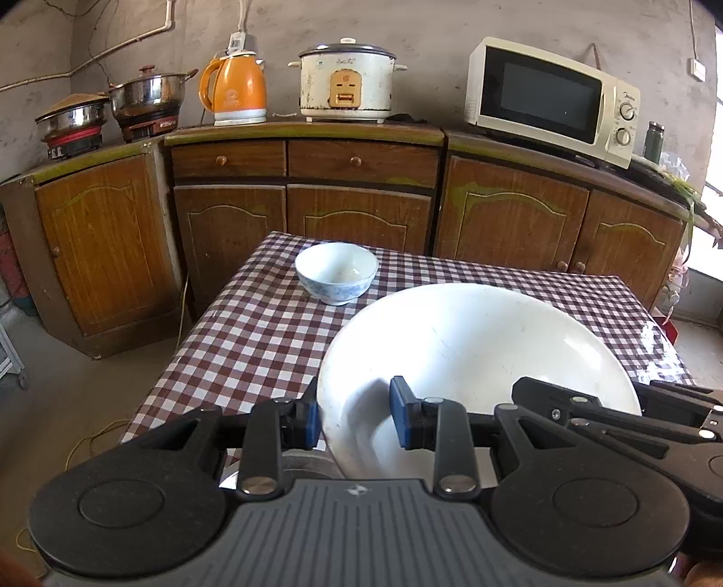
Please tell me whether the checked table at [253, 343] or the small blue-and-white bowl at [337, 271] is farther from the camera.
Options: the checked table | the small blue-and-white bowl
the small blue-and-white bowl
Which object lies further away from the lens, the spot at [226, 96] or the microwave at [547, 100]?
Options: the spot at [226, 96] | the microwave at [547, 100]
the spot at [226, 96]
I'm trying to tell which is farther from the camera, the rice cooker at [346, 81] or the spot at [423, 51].
Options: the spot at [423, 51] | the rice cooker at [346, 81]
the spot at [423, 51]
Give me the range from the camera to the orange kettle at [235, 90].
Options: 0.36 m | 0.76 m | 1.12 m | 0.52 m
0.76 m
What's the depth to the spot at [196, 76]?
Options: 0.99 m | 0.55 m
0.99 m
distance camera the spot at [389, 57]
Options: 1.35 m | 0.73 m
0.73 m
